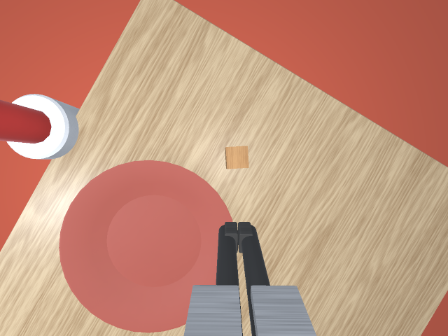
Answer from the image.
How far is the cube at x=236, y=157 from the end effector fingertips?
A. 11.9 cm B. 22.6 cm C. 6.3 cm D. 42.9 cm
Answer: A.
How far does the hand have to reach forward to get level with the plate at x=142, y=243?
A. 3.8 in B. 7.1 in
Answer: A.
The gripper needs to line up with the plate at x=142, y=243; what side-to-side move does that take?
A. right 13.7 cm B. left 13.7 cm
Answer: B.
